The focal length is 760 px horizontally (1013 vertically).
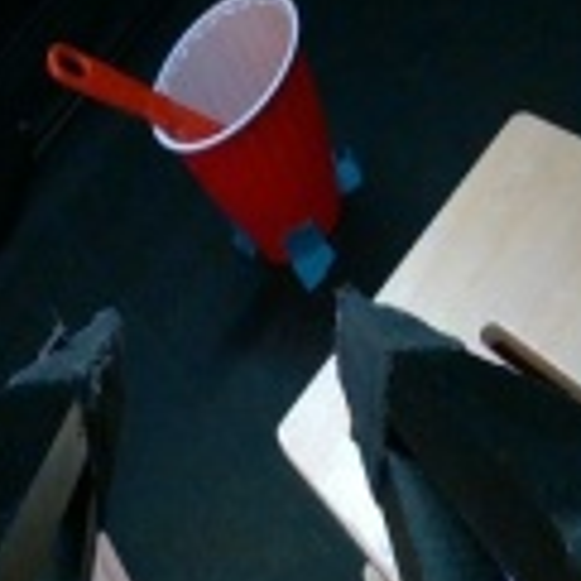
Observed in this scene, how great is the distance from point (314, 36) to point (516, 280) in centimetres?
37.1

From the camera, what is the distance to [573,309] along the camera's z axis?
285 millimetres

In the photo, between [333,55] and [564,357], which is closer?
[564,357]

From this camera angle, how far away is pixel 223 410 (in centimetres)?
48.3

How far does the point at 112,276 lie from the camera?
1.959 ft

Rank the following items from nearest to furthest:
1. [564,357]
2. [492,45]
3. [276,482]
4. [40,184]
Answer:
[564,357] → [276,482] → [492,45] → [40,184]

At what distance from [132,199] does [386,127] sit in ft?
0.734

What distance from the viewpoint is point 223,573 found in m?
0.426

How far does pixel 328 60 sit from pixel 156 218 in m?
0.169

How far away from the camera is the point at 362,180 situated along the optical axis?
53.0 centimetres

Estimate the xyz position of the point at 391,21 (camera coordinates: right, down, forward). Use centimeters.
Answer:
(7.8, -15.8, 59.8)

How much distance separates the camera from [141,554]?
45.6 cm

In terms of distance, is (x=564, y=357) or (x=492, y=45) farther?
(x=492, y=45)

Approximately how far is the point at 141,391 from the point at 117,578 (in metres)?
0.108

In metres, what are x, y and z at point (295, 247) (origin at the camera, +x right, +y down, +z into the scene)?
(0.002, -0.021, 0.492)

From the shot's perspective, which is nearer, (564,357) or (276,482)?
(564,357)

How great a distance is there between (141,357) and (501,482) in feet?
1.524

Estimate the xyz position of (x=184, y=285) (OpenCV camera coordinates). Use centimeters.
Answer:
(-7.9, -0.3, 55.6)

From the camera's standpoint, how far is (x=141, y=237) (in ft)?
1.983

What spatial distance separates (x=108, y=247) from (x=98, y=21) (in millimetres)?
228

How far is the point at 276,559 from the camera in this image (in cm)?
41.7

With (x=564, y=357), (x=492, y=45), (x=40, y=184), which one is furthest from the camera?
(x=40, y=184)

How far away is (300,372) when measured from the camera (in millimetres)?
472
